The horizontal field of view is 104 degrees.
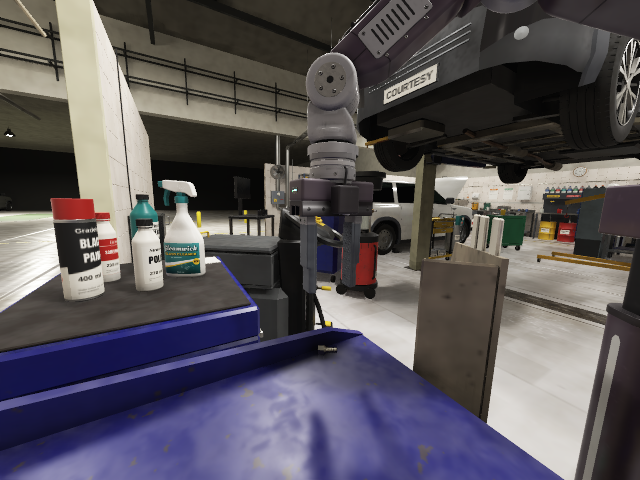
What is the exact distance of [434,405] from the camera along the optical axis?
0.298m

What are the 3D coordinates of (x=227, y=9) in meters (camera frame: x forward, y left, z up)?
(5.060, 1.881, 4.688)

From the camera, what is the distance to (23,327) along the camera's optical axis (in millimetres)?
420

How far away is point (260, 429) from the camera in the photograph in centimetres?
26.3

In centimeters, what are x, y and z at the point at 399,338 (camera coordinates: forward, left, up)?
(204.5, -65.3, -80.9)

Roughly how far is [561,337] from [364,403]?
9.056ft

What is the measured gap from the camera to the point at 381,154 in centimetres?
274.3

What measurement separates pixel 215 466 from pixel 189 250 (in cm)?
56.2

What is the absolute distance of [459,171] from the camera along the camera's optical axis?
10845 mm

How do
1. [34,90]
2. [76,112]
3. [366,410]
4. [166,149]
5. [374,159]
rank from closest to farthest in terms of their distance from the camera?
[366,410] → [76,112] → [34,90] → [374,159] → [166,149]

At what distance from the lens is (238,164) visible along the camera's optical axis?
2518.7cm

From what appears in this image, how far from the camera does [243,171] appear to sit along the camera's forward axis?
2718.8cm

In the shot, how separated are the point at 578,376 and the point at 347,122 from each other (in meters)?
2.356

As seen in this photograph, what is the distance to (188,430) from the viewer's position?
26.0 centimetres

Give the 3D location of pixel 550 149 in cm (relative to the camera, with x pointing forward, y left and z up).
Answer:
(291.0, -269.6, 105.9)

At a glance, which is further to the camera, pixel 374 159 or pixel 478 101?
pixel 374 159

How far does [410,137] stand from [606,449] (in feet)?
7.464

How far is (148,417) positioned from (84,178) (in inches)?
77.73

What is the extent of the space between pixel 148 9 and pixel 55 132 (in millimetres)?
15073

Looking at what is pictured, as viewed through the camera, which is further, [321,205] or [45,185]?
[45,185]

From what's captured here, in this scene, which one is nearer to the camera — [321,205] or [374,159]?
[321,205]

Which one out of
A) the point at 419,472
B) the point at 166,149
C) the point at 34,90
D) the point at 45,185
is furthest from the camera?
the point at 45,185

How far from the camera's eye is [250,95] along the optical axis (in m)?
6.558
